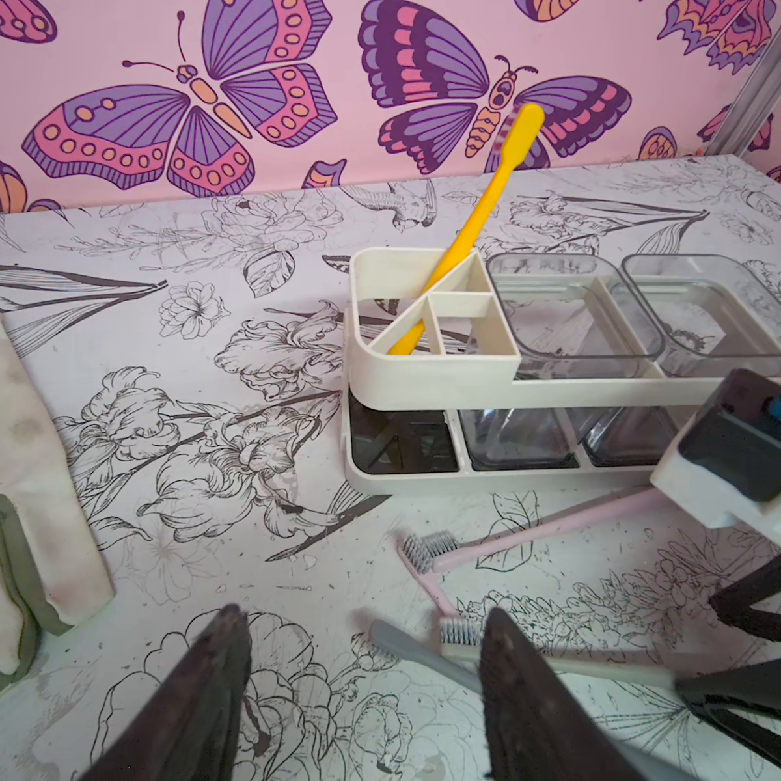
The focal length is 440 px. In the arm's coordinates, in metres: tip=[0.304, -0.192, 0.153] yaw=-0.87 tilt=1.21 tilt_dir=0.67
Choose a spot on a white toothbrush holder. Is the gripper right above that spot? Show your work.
White toothbrush holder: at (437, 366)
Going straight down, the gripper lands at: (341, 724)
Error right in the image ≈ 0.033 m
Error up in the image ≈ 0.106 m
Image right, in the arm's axes = (cos(yaw), sin(yaw)) = (cos(-0.87), sin(-0.87)) = (0.645, -0.764)
Image up, in the arm's axes = (-sin(yaw), cos(yaw)) = (0.764, 0.645)
Move = error right · image right + error up · image up = 0.033 · (0.645, -0.764) + 0.106 · (0.764, 0.645) = (0.102, 0.043) m
New position = tip + move = (0.304, -0.192) + (0.102, 0.043) = (0.406, -0.149) m
Length of the move = √(0.102² + 0.043²) = 0.111 m
Lined up (within 0.02 m)? 0.111 ≥ 0.02, so no
